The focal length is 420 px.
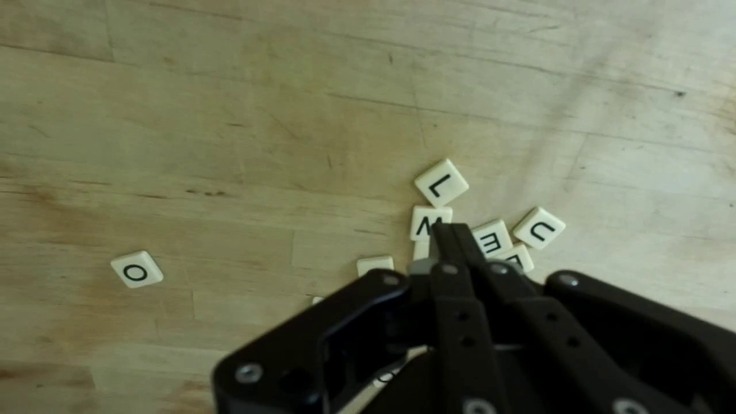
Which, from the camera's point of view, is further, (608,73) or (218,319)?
(218,319)

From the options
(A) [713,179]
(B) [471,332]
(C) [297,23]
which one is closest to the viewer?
(B) [471,332]

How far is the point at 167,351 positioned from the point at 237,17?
196mm

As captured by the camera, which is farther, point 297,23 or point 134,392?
point 134,392

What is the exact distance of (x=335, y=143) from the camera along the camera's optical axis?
0.185m

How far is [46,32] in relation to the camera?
0.516 feet

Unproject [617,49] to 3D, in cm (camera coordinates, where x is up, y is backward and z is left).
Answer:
(6.3, -16.8, -9.8)

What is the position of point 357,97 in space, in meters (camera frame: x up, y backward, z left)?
(0.046, -0.174, 0.005)

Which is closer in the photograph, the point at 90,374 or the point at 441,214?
the point at 441,214

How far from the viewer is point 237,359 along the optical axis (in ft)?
0.292

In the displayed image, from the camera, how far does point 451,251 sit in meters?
0.141

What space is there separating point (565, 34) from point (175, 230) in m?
0.193

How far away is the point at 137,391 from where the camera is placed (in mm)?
270

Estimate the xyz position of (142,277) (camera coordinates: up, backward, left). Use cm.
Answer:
(-3.5, -21.5, 11.6)

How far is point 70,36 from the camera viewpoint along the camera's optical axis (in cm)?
15.8

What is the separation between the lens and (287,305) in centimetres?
23.5

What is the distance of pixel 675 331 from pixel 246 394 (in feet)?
0.314

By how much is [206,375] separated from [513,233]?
204mm

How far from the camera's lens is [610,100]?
0.179 m

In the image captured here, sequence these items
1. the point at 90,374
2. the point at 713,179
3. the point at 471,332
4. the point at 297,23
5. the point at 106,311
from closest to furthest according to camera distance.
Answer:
the point at 471,332
the point at 297,23
the point at 713,179
the point at 106,311
the point at 90,374

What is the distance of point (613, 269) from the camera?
0.230 m

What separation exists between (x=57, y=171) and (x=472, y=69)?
0.185 metres

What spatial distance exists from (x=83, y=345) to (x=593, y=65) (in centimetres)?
30.2
